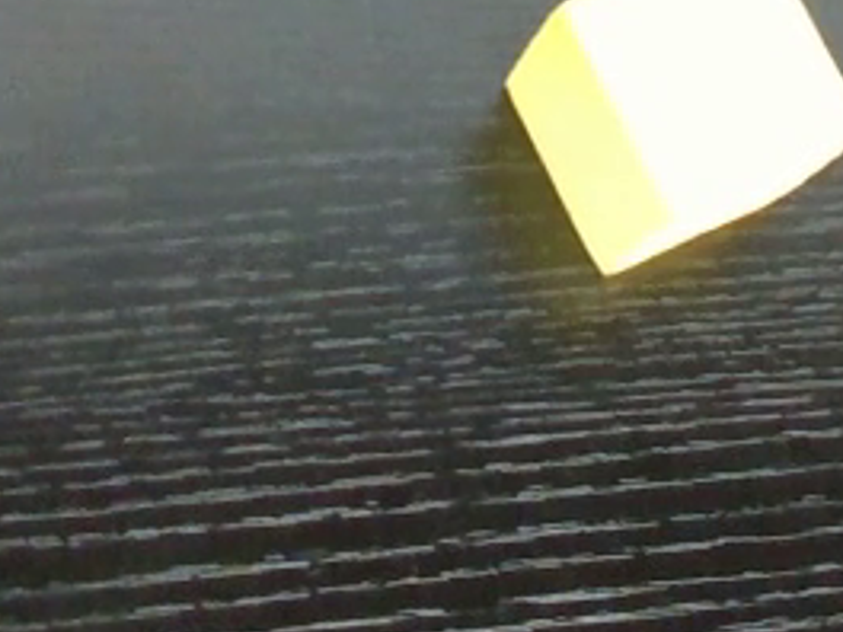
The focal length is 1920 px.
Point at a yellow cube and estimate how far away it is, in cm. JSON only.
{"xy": [675, 94], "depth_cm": 28.7}
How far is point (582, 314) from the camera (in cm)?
30.9
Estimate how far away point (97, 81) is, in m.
0.300
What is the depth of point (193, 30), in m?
0.307
